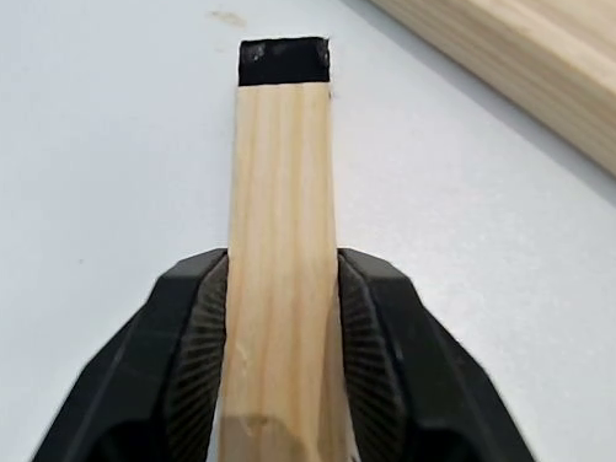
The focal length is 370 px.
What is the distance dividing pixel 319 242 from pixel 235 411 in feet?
0.14

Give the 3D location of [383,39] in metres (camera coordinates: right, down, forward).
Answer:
(0.026, -0.066, 0.134)

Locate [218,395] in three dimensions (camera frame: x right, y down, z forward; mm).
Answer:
(-20, 37, 80)

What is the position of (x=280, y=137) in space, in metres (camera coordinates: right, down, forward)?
(-0.008, -0.027, 0.107)

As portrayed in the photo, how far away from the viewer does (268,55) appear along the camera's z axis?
0.12 metres

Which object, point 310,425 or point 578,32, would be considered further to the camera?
point 578,32

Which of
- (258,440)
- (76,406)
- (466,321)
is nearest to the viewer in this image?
(76,406)

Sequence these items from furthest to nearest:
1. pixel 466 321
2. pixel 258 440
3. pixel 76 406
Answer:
pixel 466 321 → pixel 258 440 → pixel 76 406

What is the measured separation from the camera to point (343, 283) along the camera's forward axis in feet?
0.29

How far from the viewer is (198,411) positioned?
67mm

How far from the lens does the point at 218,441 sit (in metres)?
0.08

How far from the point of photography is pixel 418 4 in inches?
4.98

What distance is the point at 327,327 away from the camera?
8.7cm

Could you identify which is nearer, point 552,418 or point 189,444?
point 189,444

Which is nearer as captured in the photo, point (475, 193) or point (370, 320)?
point (370, 320)

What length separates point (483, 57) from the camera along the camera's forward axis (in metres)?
0.12

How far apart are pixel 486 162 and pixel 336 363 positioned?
7.5 cm

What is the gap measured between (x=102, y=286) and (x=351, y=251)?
0.07m

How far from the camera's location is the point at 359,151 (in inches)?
4.66

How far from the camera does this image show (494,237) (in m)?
0.11

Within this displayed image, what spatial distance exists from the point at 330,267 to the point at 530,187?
64 millimetres

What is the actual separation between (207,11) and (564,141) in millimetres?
129

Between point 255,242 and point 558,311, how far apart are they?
0.08 m
